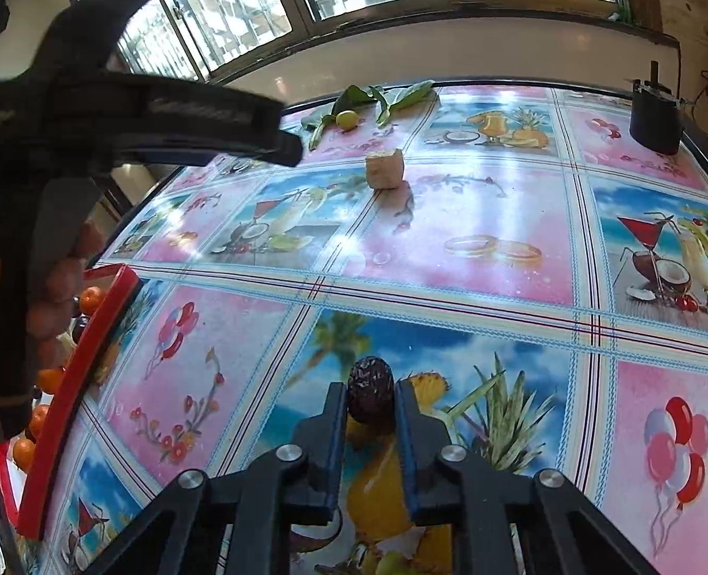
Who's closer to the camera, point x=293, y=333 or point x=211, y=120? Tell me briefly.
Closer: point x=211, y=120
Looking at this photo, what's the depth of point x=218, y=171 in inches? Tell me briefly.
Looks like 16 inches.
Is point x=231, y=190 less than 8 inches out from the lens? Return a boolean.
false
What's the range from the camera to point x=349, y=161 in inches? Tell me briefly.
The camera is 11 inches from point x=349, y=161.
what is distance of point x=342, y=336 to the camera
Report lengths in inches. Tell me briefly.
Roughly 6 inches.
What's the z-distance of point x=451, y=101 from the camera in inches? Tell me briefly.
Roughly 12 inches from the viewpoint.
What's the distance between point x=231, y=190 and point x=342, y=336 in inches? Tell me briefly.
About 10 inches apart.
